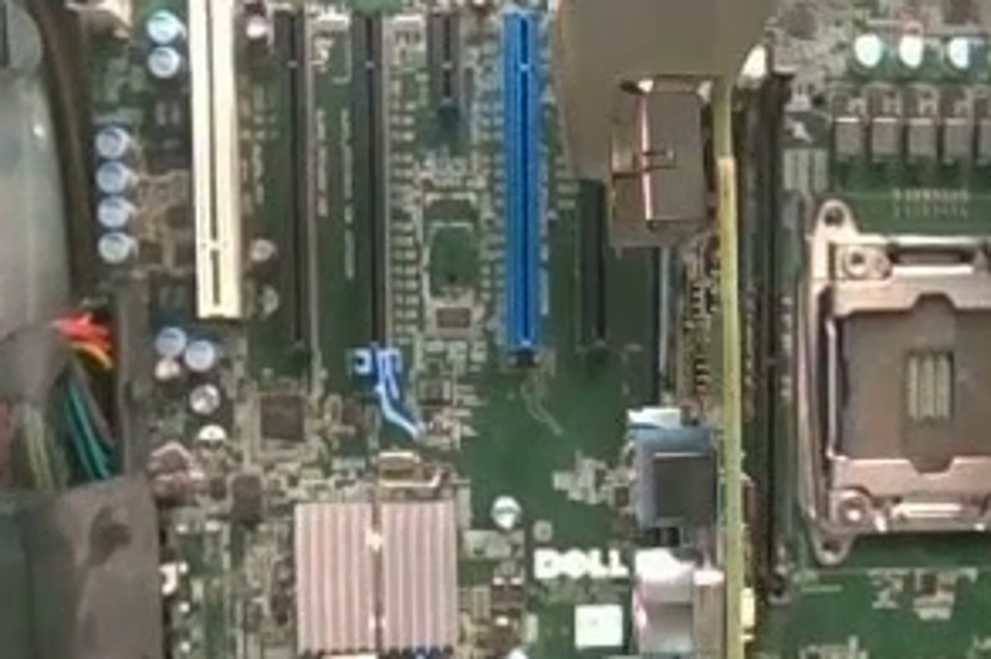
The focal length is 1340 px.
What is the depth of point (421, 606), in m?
0.372
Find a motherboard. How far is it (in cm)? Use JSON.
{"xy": [394, 349], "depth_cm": 36.7}
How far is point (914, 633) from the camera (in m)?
0.391
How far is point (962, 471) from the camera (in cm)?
38.2
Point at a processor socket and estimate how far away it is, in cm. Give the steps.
Location: (928, 417)
Edge pixels: (928, 238), (928, 532)
Size in pixels = 532 - 238 = 294 px
Actual size ~ 8.4 cm
Depth = focal length * actual size / size in pixels = 1340 * 8.4 / 294 = 38.3 cm
